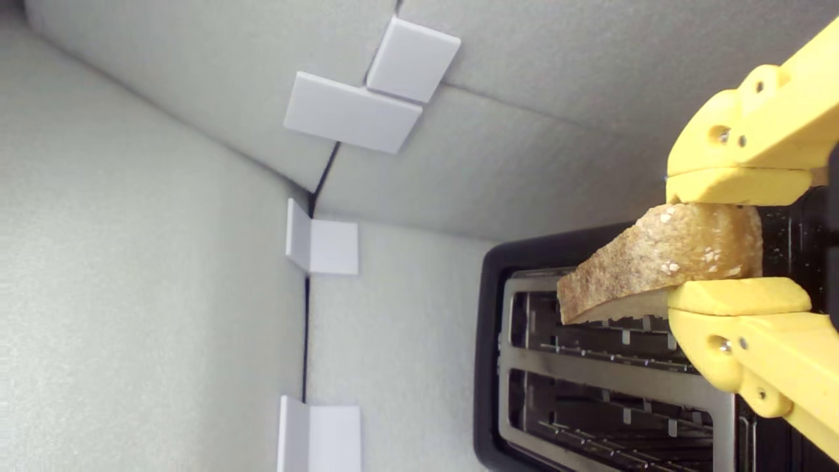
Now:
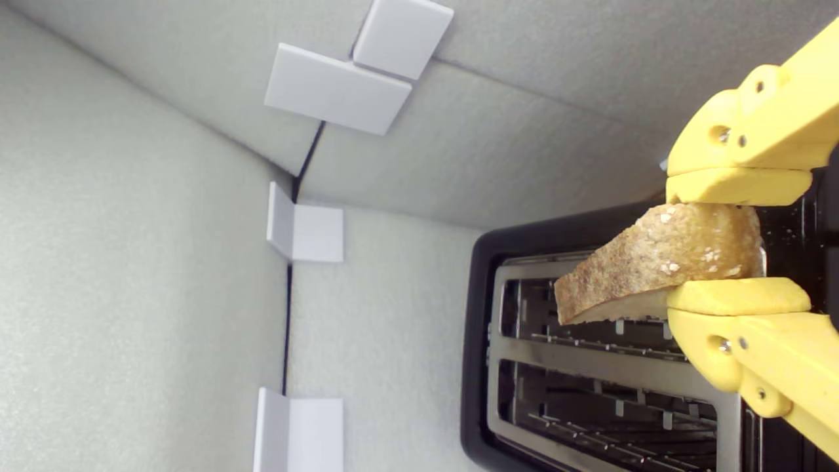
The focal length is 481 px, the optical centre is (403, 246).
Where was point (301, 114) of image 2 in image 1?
[318, 136]
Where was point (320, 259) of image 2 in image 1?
[336, 271]
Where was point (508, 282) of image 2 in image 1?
[517, 294]
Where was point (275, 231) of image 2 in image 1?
[293, 246]
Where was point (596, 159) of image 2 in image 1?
[601, 173]
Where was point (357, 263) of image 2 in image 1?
[371, 276]
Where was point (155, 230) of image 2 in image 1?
[185, 248]
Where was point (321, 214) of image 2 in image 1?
[337, 229]
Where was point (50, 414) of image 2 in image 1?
[93, 421]
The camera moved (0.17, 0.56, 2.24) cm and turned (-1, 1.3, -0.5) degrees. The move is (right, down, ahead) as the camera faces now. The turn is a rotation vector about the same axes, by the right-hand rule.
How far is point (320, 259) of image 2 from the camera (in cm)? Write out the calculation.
In image 1: (336, 271)
Lens distortion: small
Without the rotation = (336, 271) rotated by (1, -1.3, 0.5) degrees = (325, 262)
Shift in x = 325 - 320 = 5 px, too small to triangulate
Depth by eye ≈ 56.7 cm
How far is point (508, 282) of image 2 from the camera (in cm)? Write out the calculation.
In image 1: (517, 294)
Lens distortion: small
Without the rotation = (517, 294) rotated by (1, -1.3, 0.5) degrees = (505, 286)
Shift in y = 286 - 282 = 4 px, too small to triangulate
Depth by eye ≈ 45.8 cm
